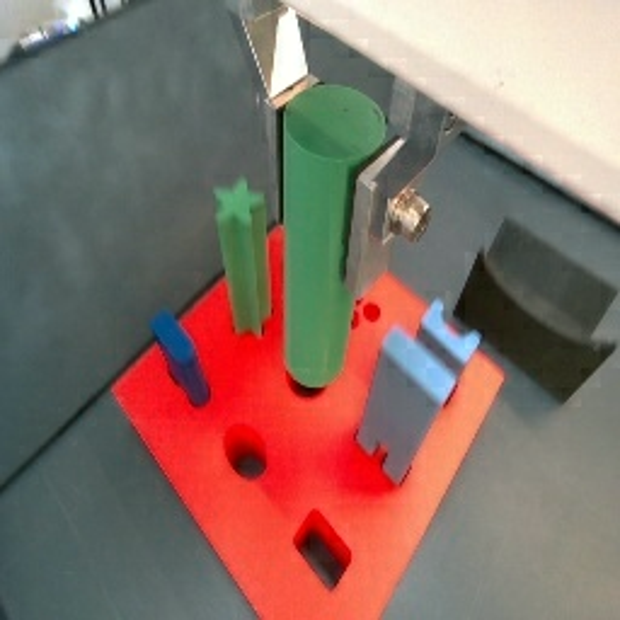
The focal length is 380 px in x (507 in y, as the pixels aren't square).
> Measured side to side, is the green star-topped peg larger than 0.08 m? (Y/N)
N
> Roughly how far is the board near [231, 497] from the green star-topped peg near [238, 265] in the actual scene?
about 0.125 m
